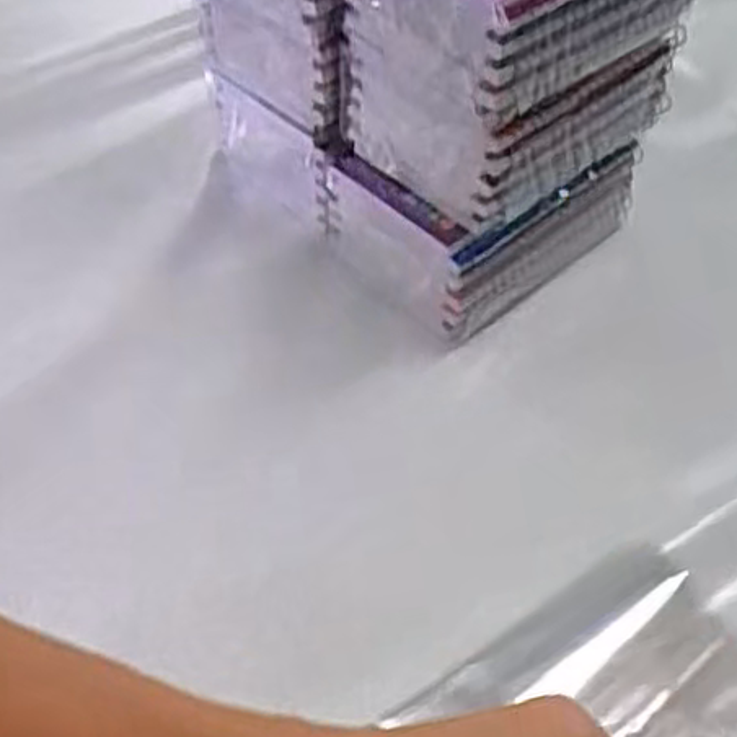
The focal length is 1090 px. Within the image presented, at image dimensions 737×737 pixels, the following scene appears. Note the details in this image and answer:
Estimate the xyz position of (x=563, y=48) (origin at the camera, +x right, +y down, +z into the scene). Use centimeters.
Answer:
(7.9, -13.0, 43.6)

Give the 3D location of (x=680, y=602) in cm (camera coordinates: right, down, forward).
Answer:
(11.9, 8.9, 40.8)

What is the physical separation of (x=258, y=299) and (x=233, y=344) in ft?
0.118

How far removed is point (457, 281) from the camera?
0.495 meters

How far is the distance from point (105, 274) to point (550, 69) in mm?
259

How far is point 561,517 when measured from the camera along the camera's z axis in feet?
1.456

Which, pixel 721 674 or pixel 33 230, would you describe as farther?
pixel 33 230

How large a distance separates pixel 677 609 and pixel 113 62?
18.80 inches

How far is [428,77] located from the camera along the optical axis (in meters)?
0.444

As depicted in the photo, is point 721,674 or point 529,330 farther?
point 529,330

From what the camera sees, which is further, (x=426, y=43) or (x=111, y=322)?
(x=111, y=322)

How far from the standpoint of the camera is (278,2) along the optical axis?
19.34 inches

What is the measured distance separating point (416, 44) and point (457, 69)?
0.104ft

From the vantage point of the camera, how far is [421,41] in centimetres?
44.5

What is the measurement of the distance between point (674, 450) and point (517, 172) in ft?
0.457

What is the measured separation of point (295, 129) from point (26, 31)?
1.043 ft

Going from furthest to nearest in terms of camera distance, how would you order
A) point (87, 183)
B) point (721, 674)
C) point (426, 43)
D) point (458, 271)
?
point (87, 183)
point (458, 271)
point (426, 43)
point (721, 674)

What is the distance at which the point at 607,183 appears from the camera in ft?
1.757

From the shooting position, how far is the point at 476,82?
426mm

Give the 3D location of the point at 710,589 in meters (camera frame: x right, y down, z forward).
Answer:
(0.132, 0.085, 0.412)

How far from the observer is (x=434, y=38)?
1.438 ft

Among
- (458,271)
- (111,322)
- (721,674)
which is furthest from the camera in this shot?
(111,322)

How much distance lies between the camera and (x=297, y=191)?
576mm
